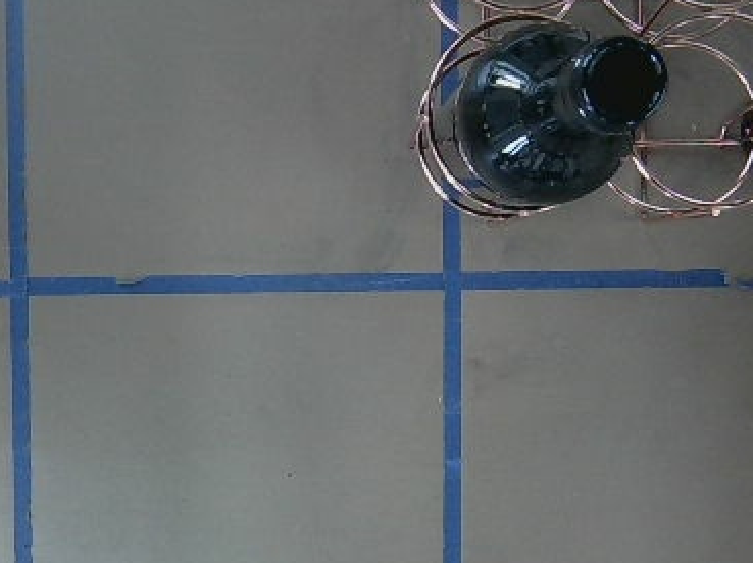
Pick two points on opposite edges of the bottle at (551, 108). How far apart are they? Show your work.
Real span ≈ 6.9 cm
Edge pixels: (475, 61), (626, 154)
Span in the image = √((626 − 475)² + (154 − 61)²) = 177 px
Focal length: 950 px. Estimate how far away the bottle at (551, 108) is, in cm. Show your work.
Distance from the camera = focal length × real span / span in the image = 950 × 6.9 / 177 = 37.0 cm
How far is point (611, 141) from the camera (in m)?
0.356
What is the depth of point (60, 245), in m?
0.534
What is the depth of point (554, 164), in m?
0.358
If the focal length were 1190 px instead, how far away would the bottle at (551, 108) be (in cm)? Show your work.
Distance from the camera = focal length × real span / span in the image = 1190 × 6.9 / 177 = 46.4 cm
